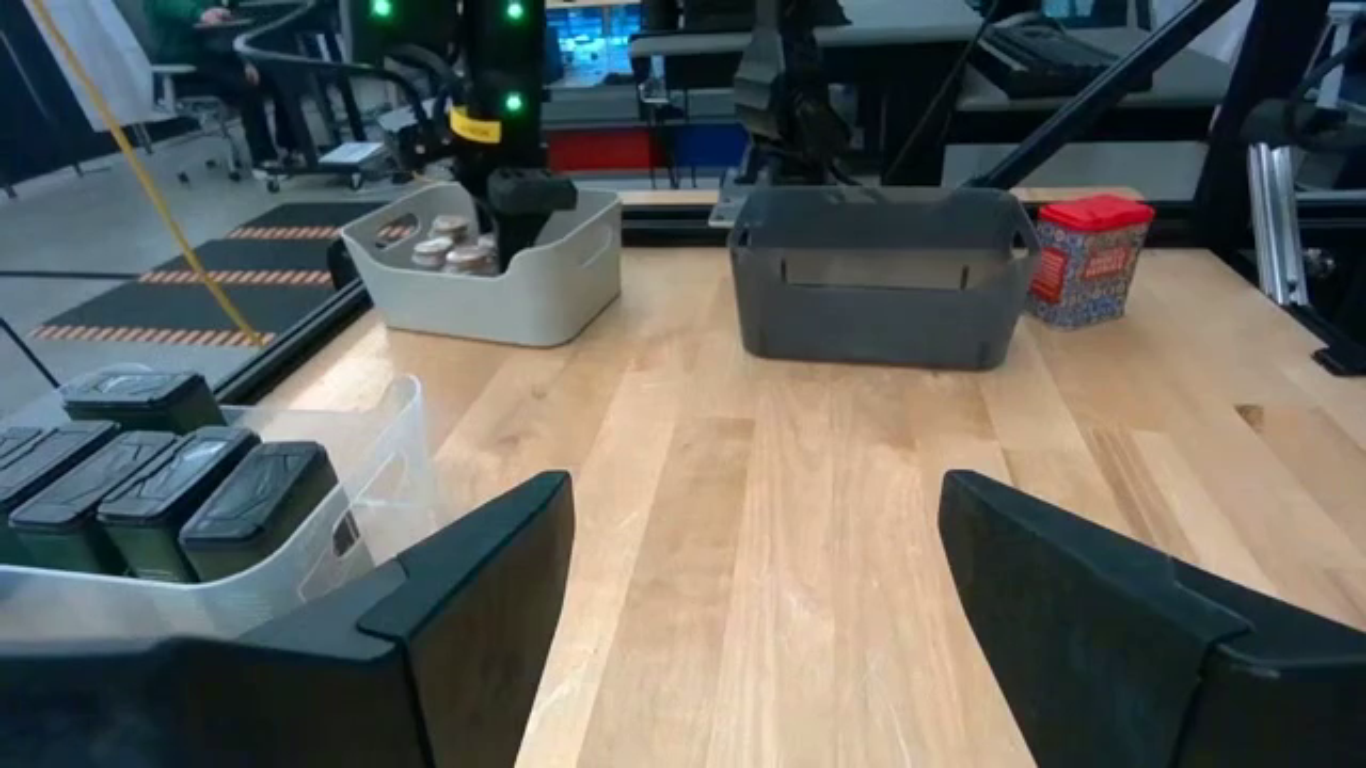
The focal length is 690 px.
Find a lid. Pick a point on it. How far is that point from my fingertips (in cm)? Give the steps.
Where the fingertips would meet: at (752, 512), depth ≈ 11.0 cm
Lid: at (1102, 212), depth ≈ 46.6 cm
Ahead = object depth − fingertip depth = 46.6 − 11.0 = 35.6 cm
Right of the fingertips ≈ 27.1 cm
Down from the fingertips ≈ -14.1 cm
Straight-line distance = √(ahead² + right² + down²) = √(35.6² + 27.1² + (-14.1)²) = 46.9 cm
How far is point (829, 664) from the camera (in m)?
0.279
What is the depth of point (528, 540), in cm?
8.7
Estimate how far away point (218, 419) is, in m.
0.346
